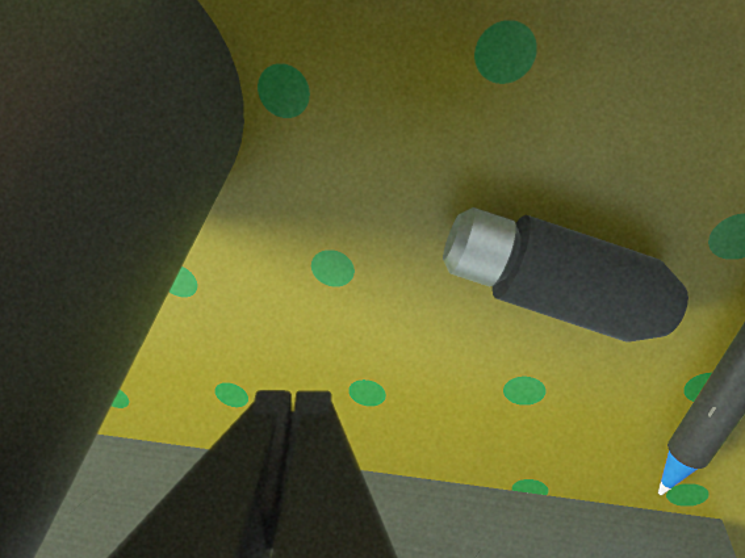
> does the cup at (54,231) fall within 0.02 meters of gripper tips
Yes or no?
no
> Would a move to the left bring the gripper in line with the pen at (724,395)? Yes or no?
no
> Which one's closer to the fingers, the surface at (681,126) or the plug at (566,275)?
the plug at (566,275)
> Which way to the surface at (686,454) from the tool tip, left or right?
right
